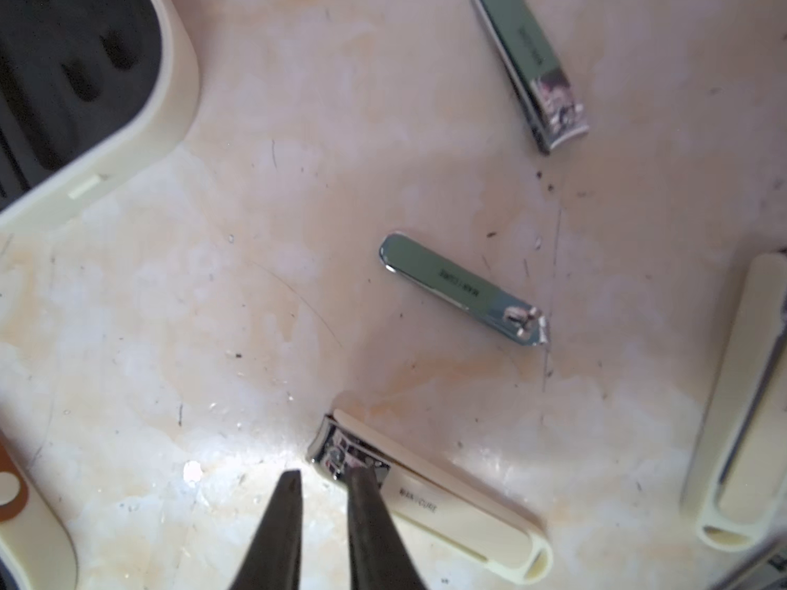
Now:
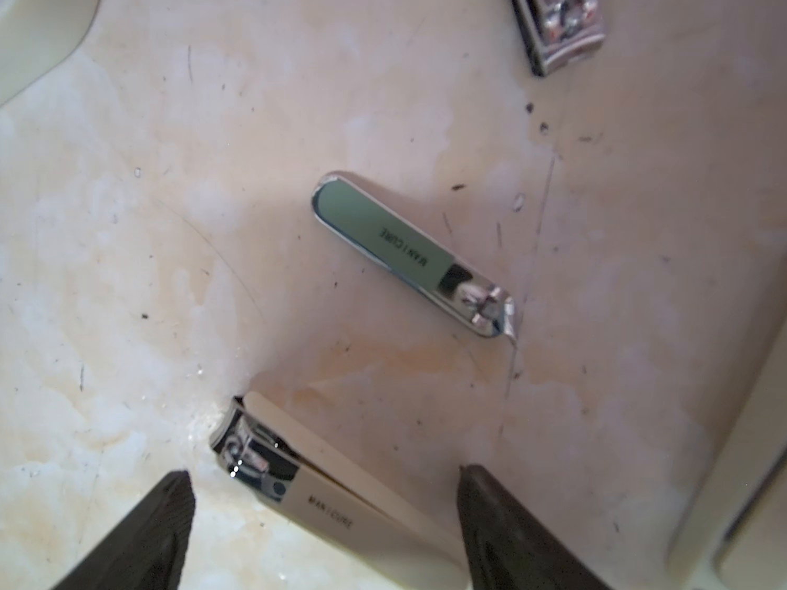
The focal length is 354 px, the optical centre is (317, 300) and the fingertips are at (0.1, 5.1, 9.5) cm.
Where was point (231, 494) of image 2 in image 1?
[320, 501]
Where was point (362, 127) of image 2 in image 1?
[415, 195]
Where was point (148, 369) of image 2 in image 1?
[242, 400]
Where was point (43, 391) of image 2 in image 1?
[143, 430]
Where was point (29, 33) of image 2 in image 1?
[151, 139]
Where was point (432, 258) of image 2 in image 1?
[482, 290]
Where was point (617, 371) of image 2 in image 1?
[624, 362]
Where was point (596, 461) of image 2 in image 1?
[617, 434]
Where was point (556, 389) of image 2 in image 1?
[580, 381]
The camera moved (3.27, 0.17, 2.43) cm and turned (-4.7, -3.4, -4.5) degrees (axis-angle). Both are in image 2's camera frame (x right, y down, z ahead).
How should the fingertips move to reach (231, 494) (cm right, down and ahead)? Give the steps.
Match in image 1: (320, 501)
Lens distortion: small
Corrected for the turn = (320, 501) rotated by (4.7, 3.4, 4.5) degrees = (326, 465)
Parallax in x = 326 - 231 = 95 px
Pixels from centre = 326 - 317 = 9 px
Depth = (focal length · move right - pixels from centre · move ahead) / parallax = (354 · 3.27 - 9 · 2.43) / 95 = (1157.58 - 21.87) / 95 = 1135.71 / 95 = 12.0 cm
Right of the camera ≈ -2.9 cm
Down from the camera ≈ 6.1 cm
From the fingertips = (right, down, depth) - fingertips = (-2.9, 6.1, 12.0) - (0.1, 5.1, 9.5) = (-3.0, 1.0, 2.5) cm
Between the fingers? no
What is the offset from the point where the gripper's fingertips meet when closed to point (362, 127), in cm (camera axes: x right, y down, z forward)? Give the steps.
Match in image 1: (415, 195)
Lens distortion: small
Corrected for the turn = (415, 195) rotated by (4.7, 3.4, 4.5) degrees = (451, 170)
Parallax in x = 451 - 362 = 89 px
Pixels from centre = 451 - 317 = 134 px
Depth = (focal length · move right - pixels from centre · move ahead) / parallax = (354 · 3.27 - 134 · 2.43) / 89 = (1157.58 - 325.62) / 89 = 831.96 / 89 = 9.3 cm
Right of the camera ≈ 1.2 cm
Down from the camera ≈ -4.3 cm
From the fingertips = (right, down, depth) - fingertips = (1.2, -4.3, 9.3) - (0.1, 5.1, 9.5) = (1.1, -9.4, -0.2) cm
Between the fingers? no
